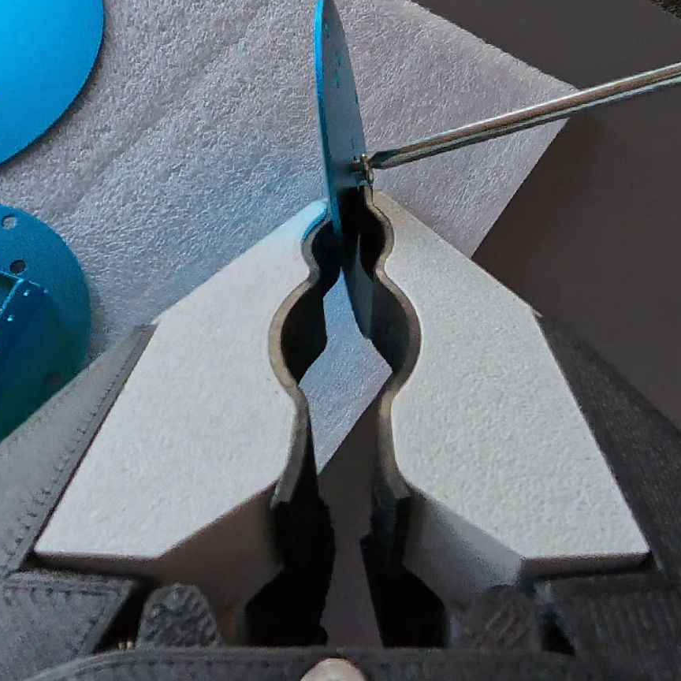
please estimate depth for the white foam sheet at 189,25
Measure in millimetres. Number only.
205
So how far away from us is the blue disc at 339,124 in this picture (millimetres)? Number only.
122
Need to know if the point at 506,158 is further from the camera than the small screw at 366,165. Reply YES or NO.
YES
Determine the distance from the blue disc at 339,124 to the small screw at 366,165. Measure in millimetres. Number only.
18
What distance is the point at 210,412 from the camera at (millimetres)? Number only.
83
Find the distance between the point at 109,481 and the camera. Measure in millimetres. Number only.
76
